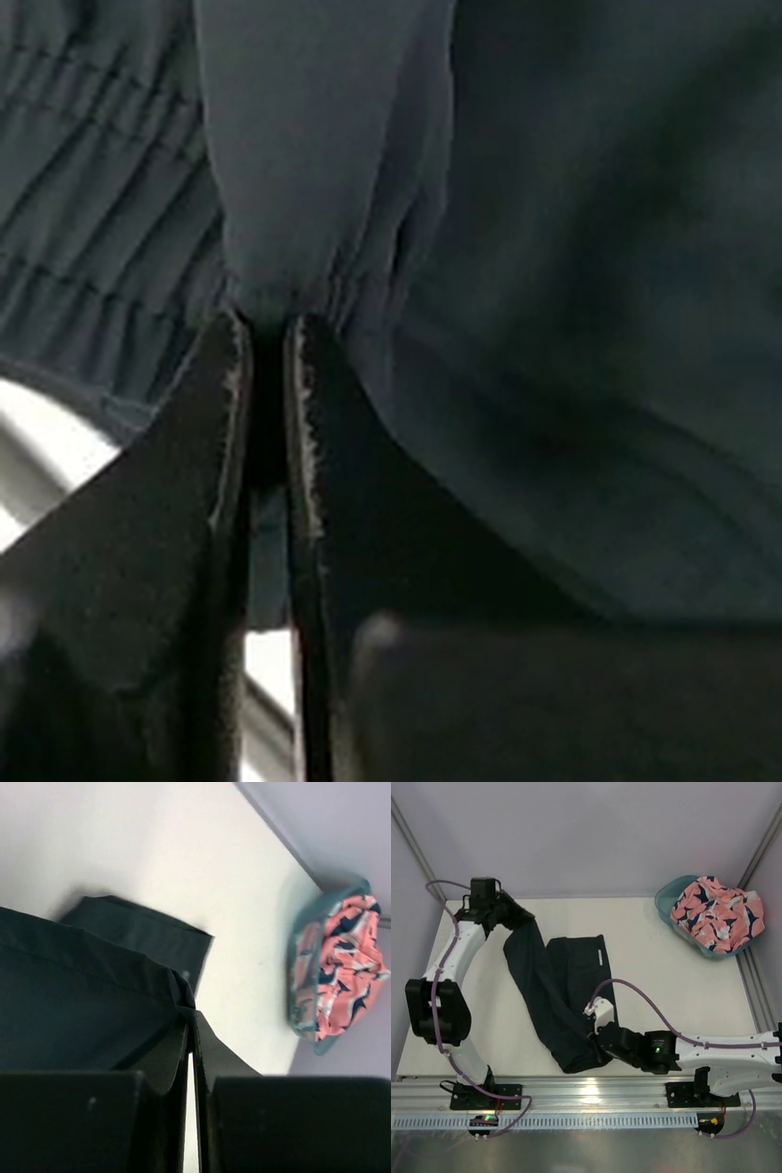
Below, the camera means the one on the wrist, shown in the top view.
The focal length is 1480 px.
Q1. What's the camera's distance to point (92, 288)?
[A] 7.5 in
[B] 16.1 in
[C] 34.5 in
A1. [A] 7.5 in

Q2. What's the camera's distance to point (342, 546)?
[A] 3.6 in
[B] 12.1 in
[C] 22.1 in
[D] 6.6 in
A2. [A] 3.6 in

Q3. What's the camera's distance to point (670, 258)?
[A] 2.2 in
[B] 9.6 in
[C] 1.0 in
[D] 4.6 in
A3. [B] 9.6 in

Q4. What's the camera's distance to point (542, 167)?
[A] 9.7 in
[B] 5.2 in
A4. [A] 9.7 in

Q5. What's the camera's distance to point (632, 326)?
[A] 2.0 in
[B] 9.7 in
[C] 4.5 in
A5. [B] 9.7 in

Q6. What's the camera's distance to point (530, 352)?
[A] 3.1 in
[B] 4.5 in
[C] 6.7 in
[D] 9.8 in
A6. [D] 9.8 in

